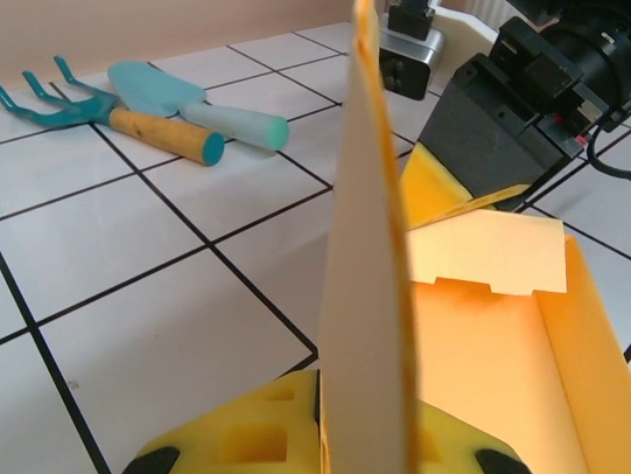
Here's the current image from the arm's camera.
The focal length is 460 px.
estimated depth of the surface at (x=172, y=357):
0.218 m.
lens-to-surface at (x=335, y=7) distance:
0.664 m.
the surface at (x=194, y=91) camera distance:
0.419 m.
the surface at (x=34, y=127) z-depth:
0.375 m.
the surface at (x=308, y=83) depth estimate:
0.472 m.
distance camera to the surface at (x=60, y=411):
0.195 m.
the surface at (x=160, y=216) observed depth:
0.297 m.
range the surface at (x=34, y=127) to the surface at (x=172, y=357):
0.269 m.
